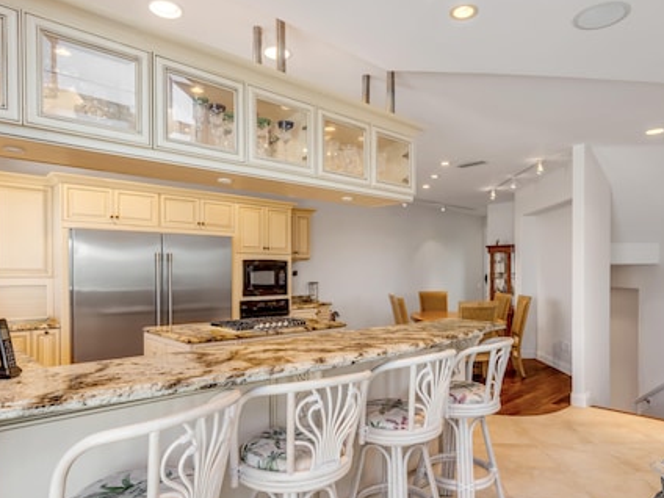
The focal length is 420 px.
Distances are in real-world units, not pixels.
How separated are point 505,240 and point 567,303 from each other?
6.30ft

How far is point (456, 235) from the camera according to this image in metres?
8.55

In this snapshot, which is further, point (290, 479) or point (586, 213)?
point (586, 213)

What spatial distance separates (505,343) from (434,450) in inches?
42.4

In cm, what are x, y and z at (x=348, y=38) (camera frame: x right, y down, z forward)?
(10, -107, 225)

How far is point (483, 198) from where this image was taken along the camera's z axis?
7.26m

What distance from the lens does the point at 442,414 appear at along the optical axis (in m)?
1.79

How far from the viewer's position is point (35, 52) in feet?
5.14

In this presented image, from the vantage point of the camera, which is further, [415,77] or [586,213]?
[586,213]

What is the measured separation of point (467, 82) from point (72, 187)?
3.38m

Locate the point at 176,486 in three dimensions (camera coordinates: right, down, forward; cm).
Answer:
(-37, 56, 100)

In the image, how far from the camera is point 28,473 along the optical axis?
1241 millimetres

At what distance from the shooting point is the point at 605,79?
104 inches

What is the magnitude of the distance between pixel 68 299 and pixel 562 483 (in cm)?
401

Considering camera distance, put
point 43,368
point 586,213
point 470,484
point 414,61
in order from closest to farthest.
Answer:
1. point 43,368
2. point 470,484
3. point 414,61
4. point 586,213

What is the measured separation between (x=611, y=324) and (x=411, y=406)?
5801mm

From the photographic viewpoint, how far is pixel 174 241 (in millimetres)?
4315

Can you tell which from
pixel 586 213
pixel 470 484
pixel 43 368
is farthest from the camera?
pixel 586 213

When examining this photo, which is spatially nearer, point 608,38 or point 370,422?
point 370,422

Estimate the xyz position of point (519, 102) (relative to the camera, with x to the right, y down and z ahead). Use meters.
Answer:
(1.46, -1.13, 3.28)

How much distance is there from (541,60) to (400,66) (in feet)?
2.57

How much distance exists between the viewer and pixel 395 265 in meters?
7.41

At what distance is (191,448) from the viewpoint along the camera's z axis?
102cm
